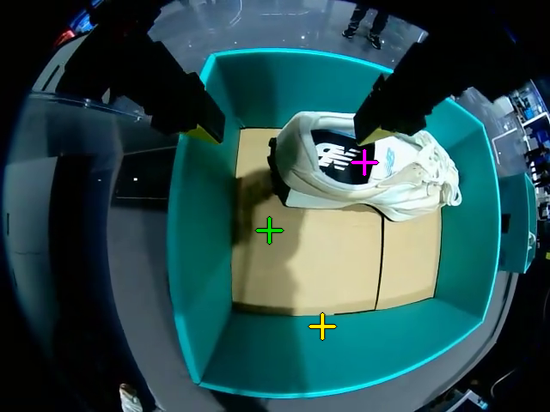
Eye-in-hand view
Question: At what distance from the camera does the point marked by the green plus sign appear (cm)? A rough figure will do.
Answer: 24

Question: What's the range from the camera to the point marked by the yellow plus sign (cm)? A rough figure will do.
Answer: 19

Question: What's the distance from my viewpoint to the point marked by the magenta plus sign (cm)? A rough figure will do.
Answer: 19

